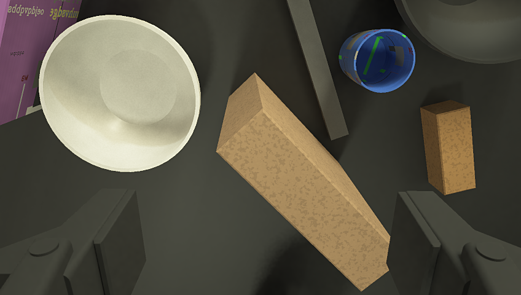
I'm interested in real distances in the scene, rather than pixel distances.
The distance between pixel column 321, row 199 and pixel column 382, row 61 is 5.4 inches.
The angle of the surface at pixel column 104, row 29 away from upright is 23°.
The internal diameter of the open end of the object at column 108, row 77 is 3.2 inches.
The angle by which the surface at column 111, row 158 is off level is 82°.
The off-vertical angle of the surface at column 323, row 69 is 90°.
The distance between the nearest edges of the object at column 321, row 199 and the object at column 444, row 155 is 2.4 inches.
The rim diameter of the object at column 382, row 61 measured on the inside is 1.3 inches.
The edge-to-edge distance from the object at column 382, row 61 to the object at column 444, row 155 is 1.5 inches.
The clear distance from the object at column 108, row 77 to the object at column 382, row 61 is 3.4 inches.
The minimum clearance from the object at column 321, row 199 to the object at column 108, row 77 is 0.6 inches.
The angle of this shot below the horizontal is 72°.
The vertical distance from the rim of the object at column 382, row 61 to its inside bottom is 1.5 inches.
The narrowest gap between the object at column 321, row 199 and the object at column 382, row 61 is 1.6 inches.
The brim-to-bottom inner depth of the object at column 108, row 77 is 1.4 inches.
